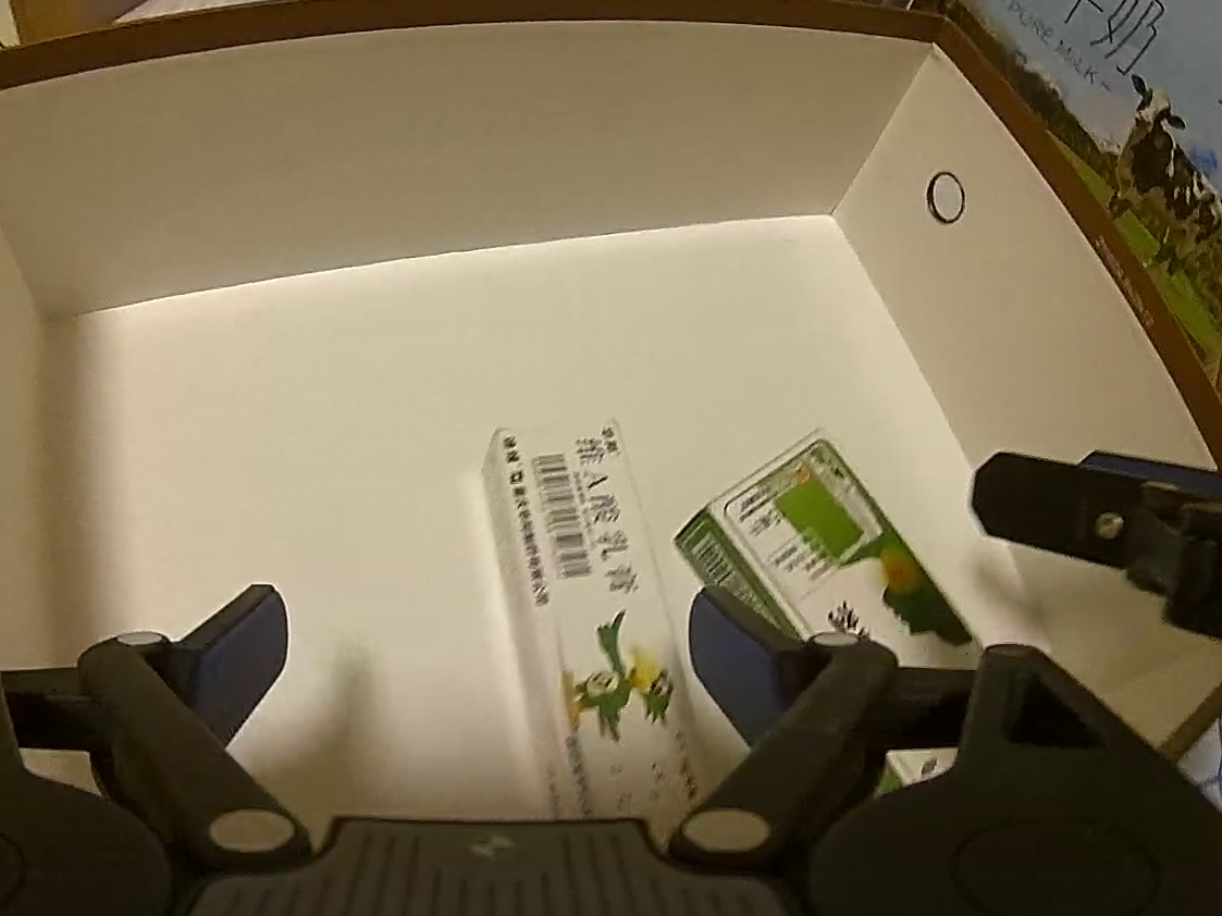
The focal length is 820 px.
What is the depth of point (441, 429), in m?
0.25
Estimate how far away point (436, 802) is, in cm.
19.3
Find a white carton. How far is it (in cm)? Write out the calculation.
Location: (600, 657)
Opposite edges: (518, 646), (667, 617)
Apparent size = sqrt((667 - 518)**2 + (646 - 617)**2) = 152 px
Real size ~ 3.9 cm
Depth = focal length * real size / apparent size = 820 * 3.9 / 152 = 21.0 cm
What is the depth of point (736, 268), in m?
0.30
